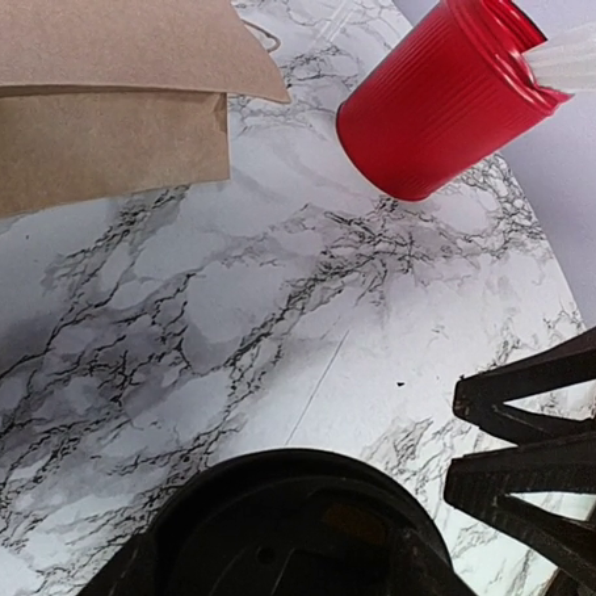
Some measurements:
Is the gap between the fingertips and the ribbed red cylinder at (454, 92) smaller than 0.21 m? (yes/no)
No

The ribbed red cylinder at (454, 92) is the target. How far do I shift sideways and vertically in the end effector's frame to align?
Right 0.113 m; up 0.120 m

